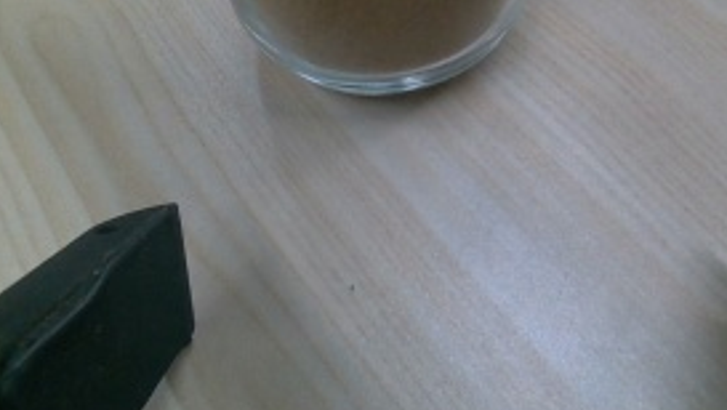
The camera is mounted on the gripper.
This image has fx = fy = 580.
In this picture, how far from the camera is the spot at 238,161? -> 15.2 centimeters.
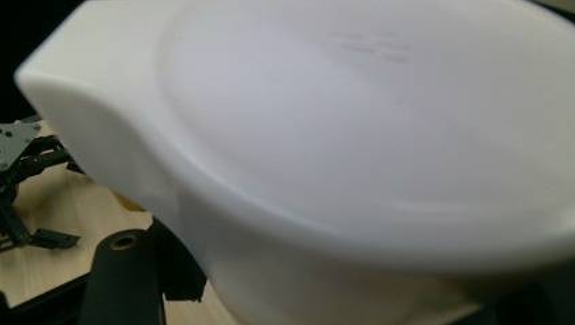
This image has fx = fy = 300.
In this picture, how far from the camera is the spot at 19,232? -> 30.8 centimeters.
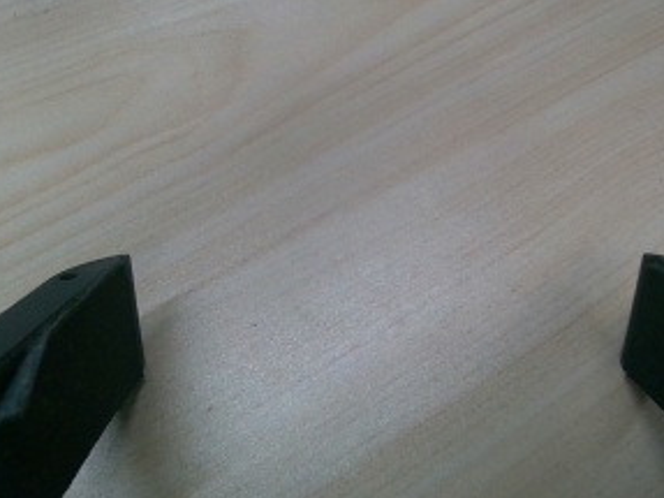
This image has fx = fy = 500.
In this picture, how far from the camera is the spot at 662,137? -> 15.0 centimeters.
